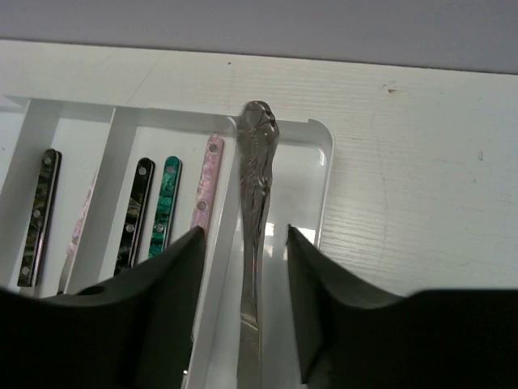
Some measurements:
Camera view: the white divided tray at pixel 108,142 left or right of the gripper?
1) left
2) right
1
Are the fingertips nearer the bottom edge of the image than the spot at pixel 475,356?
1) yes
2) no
2
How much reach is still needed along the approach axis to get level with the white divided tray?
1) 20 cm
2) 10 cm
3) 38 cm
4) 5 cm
2
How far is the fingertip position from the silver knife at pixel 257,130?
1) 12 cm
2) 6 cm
2
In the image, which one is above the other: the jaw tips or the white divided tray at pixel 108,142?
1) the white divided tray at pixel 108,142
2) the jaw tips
1
